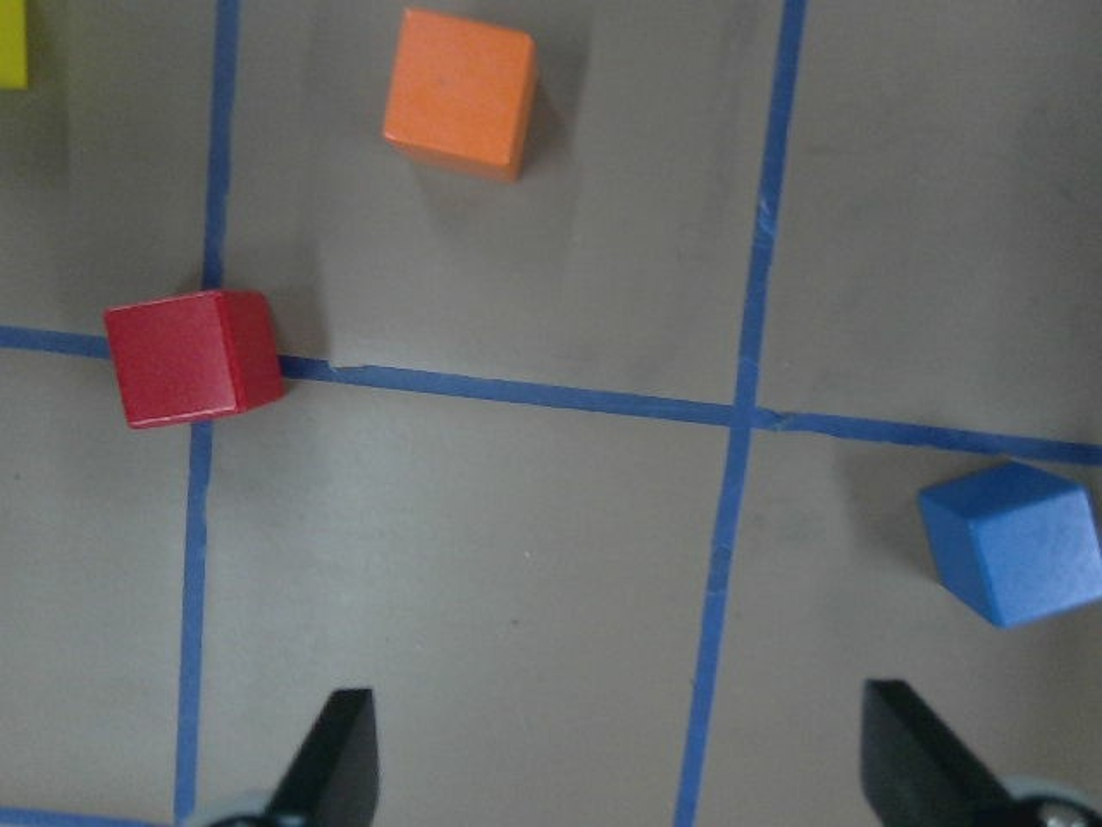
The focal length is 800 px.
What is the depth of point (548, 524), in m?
0.375
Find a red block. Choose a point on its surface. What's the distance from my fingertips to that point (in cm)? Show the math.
Where the fingertips would meet: pixel (613, 702), depth: about 16.0 cm
Red block: pixel (193, 354), depth: about 31.4 cm
Ahead = object depth - fingertip depth = 31.4 - 16.0 = 15.4 cm
Right of the fingertips: about -15.3 cm
Down from the fingertips: about -8.1 cm
Straight-line distance = sqrt(ahead^2 + right^2 + down^2) = sqrt(15.4^2 + (-15.3)^2 + (-8.1)^2) = 23.2 cm
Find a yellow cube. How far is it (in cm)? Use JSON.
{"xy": [9, 43], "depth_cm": 33.4}
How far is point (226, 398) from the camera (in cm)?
31.6
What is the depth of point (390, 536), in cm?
37.6
